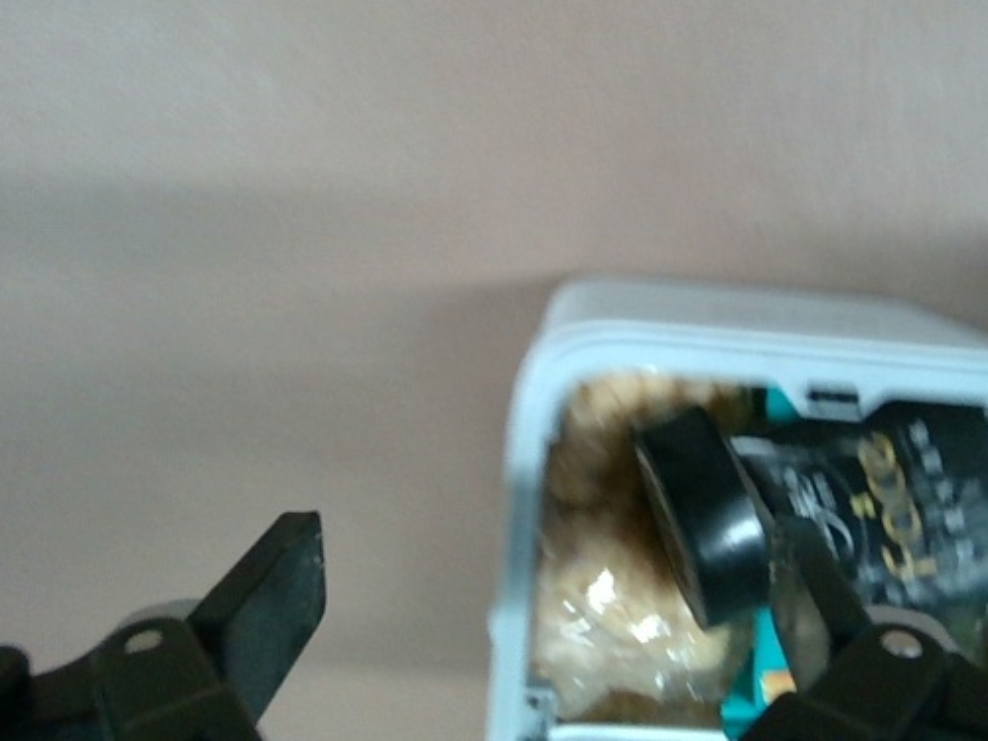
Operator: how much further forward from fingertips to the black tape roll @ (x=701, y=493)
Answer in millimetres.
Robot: 26 mm
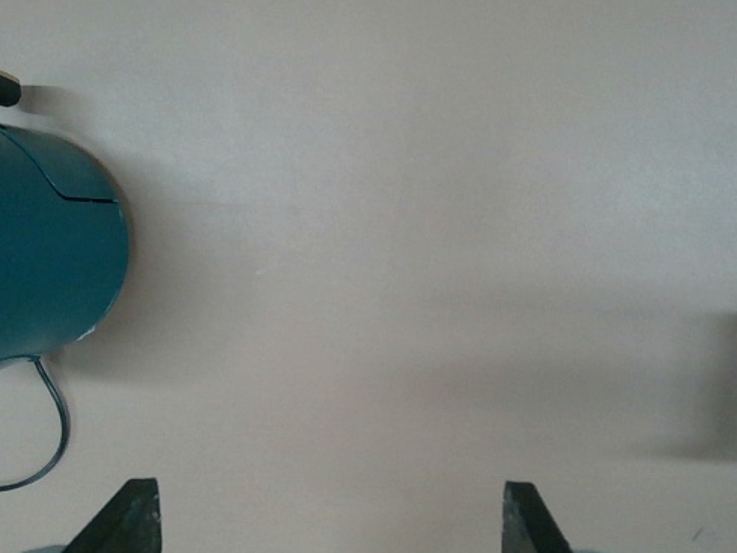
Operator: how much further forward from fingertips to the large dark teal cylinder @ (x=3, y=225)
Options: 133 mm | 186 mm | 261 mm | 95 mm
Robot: 261 mm
